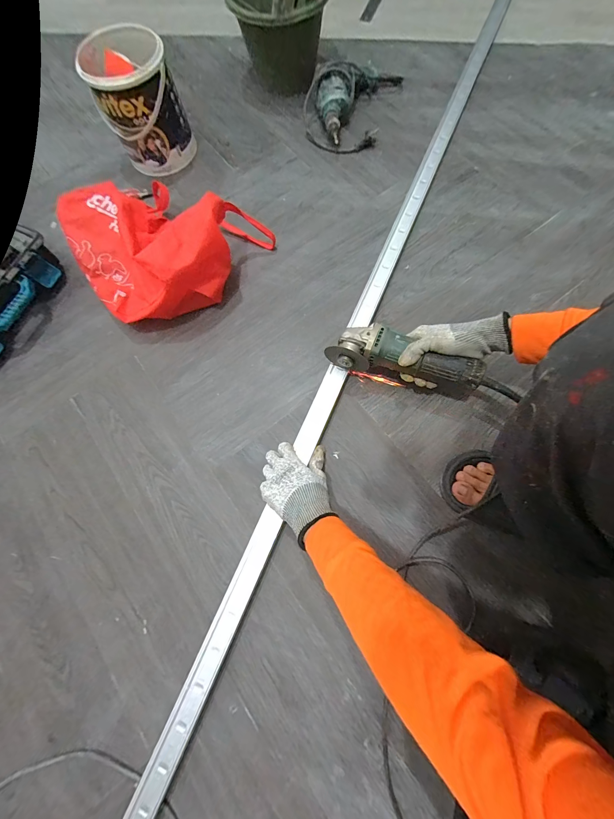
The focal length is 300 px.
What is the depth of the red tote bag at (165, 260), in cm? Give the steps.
Edge pixels: (73, 257), (275, 237)
Physical size ≈ 42.3 cm
Apparent size = √((275 − 73)² + (257 − 237)²) = 203 px
Depth = focal length × physical size / apparent size = 300 × 42.3 / 203 = 62.5 cm
